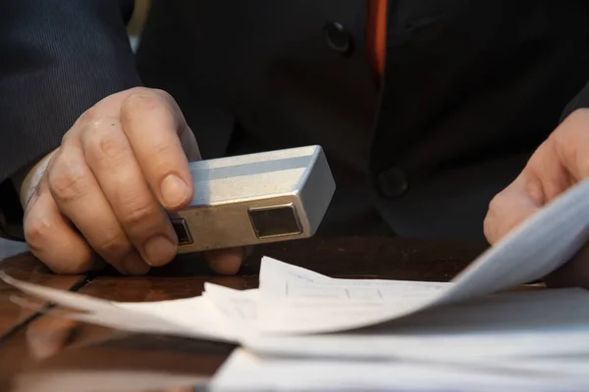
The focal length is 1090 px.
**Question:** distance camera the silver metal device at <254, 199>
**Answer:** 51.3 cm

